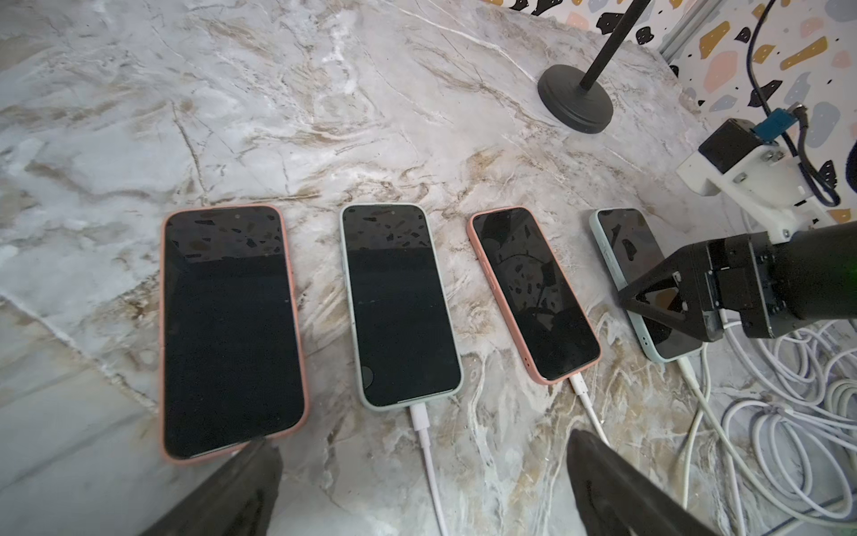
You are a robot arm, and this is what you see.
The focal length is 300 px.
(1) How far forward must the end effector still travel before its fingertips draw level with the pink phone near (558, 345), in millimeters? Tell me briefly.
Solution: The pink phone near (558, 345): 133 millimeters.
(2) How far must I push the gripper forward so the fingertips line up with the pink-cased phone near (537, 376), in millimeters? Tell me briefly.
Solution: Something like 111 millimeters.
(3) Do I correct left or right to get aligned with the pink phone near (558, 345)? Answer in a sentence.
Solution: The answer is right.
